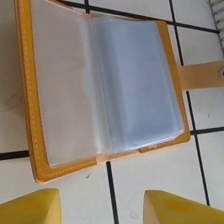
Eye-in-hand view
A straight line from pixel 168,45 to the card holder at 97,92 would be 8.9 centimeters long.
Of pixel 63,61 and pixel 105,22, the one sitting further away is pixel 105,22.
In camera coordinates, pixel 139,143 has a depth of 23.7 centimeters.
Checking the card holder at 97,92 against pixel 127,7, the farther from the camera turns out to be pixel 127,7.
